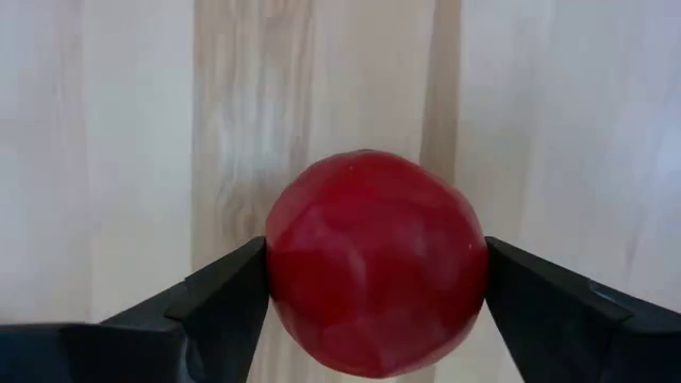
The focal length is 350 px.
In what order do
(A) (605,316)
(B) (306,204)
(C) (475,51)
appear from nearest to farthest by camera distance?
(A) (605,316)
(B) (306,204)
(C) (475,51)

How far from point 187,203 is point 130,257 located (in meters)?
0.04

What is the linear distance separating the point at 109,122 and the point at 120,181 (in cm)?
2.4

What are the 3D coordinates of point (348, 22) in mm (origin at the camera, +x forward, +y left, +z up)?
(131, -2, 66)

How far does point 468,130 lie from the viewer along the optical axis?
13.7 cm

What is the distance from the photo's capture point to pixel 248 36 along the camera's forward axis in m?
0.13

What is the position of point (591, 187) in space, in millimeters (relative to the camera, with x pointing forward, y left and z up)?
(140, -101, 3)

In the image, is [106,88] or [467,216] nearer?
[467,216]

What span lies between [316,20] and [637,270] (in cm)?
16.8

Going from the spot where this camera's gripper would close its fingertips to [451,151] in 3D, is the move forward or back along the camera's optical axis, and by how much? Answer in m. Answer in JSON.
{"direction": "forward", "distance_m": 0.028}

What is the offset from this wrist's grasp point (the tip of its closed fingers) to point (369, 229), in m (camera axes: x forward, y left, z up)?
(-0.026, 0.004, 0.011)

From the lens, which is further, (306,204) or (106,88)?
(106,88)

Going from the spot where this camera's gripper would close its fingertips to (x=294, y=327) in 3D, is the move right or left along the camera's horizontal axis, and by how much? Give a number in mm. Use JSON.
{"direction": "left", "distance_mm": 24}

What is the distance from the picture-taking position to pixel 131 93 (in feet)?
0.44

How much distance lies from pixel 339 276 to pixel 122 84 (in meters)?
0.12

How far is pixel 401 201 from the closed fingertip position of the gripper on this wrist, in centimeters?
3.0

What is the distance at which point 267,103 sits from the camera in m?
0.14

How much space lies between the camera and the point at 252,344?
0.09 m

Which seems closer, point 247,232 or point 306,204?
point 306,204

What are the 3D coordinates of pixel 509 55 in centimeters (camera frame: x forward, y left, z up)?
(13.3, -6.4, 5.4)

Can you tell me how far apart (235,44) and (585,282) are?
0.14 meters

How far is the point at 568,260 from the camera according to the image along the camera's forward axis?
0.14 m

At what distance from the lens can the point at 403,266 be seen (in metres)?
0.08

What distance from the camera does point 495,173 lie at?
0.456 ft

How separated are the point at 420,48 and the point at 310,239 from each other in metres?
0.09

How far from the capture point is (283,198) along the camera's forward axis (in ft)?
0.34

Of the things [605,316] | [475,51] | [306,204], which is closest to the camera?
[605,316]
